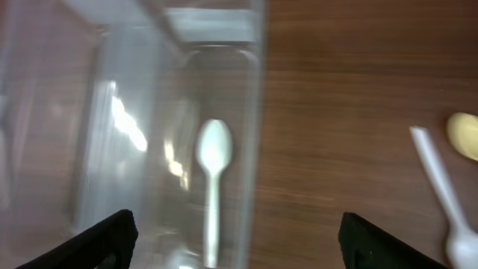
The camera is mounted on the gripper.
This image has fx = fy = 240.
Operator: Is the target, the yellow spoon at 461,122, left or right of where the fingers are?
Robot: Right.
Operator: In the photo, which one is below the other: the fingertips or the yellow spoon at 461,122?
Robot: The fingertips.
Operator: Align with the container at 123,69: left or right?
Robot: Left.
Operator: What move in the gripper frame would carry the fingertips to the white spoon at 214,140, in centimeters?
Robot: Left by 2.7cm; down by 5.7cm; forward by 18.9cm.
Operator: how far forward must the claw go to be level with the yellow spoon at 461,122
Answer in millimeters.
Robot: Roughly 153mm.
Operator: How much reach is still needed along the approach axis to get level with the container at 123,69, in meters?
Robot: Roughly 0.268m.
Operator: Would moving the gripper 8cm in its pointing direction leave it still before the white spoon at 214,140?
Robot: Yes.
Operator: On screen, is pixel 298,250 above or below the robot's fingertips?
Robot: Below.
